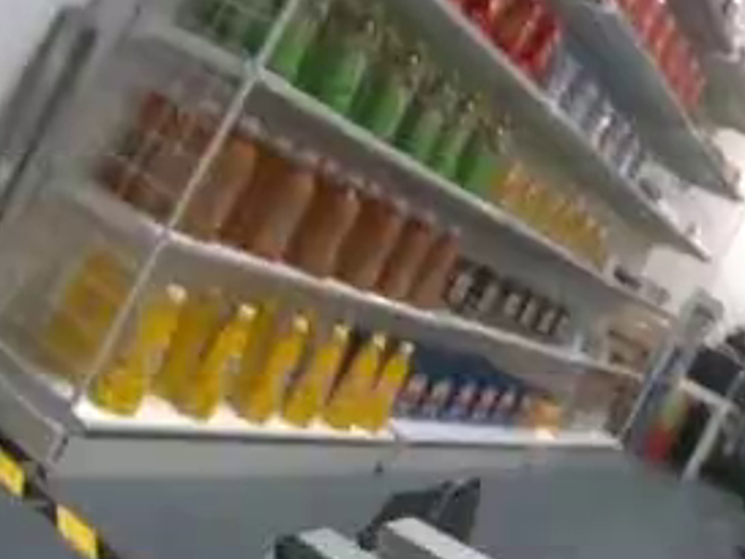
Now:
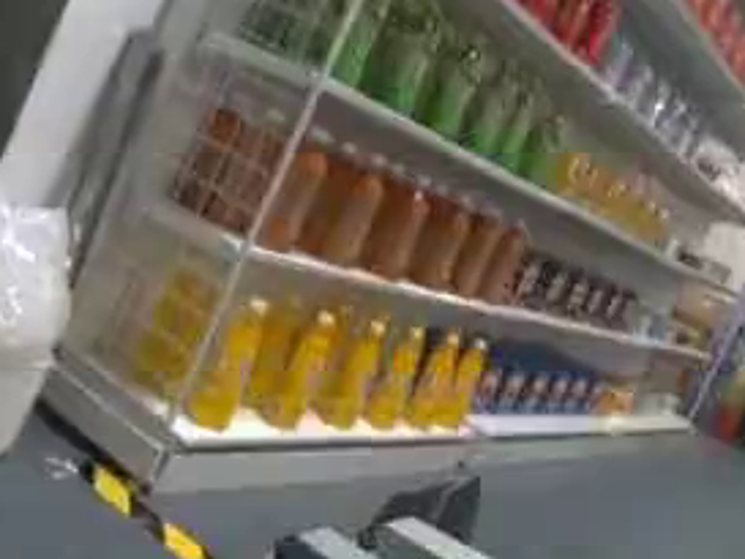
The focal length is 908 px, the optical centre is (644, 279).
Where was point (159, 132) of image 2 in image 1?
[85, 111]
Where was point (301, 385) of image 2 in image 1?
[216, 377]
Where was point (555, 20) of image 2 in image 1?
[499, 32]
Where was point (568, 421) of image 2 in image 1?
[494, 431]
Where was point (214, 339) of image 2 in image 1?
[126, 324]
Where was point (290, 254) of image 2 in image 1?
[213, 244]
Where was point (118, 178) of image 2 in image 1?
[38, 155]
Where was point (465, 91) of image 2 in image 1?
[404, 94]
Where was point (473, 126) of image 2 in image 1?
[411, 131]
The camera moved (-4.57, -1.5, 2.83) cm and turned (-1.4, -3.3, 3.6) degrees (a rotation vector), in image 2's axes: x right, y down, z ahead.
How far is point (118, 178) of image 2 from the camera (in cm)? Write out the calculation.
Same point in image 1: (38, 155)
Lens distortion: too large to triangulate
Depth by eye ≈ 154.7 cm
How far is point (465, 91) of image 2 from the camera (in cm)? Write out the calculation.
Same point in image 1: (404, 94)
Lens distortion: small
Without the rotation = (404, 94) rotated by (1.4, 3.3, -3.6) degrees = (446, 87)
Shift in x = 446 − 465 = -19 px
Pixels from centre = 446 − 644 = -198 px
Depth = (focal length × move right − pixels from centre × move ahead) ÷ shift = (908 × (-4.57) − (-198) × 2.83) ÷ (-19) = (-4149.56 − (-560.34)) ÷ (-19) = -3589.22 ÷ (-19) = 188.9 cm
